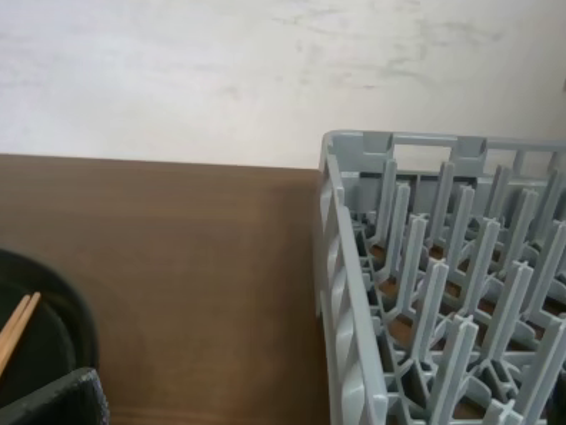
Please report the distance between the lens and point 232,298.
38.7 centimetres.
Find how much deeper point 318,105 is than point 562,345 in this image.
36.3 centimetres.
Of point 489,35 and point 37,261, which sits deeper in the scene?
Point 489,35.
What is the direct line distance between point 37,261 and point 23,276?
1.6 centimetres.
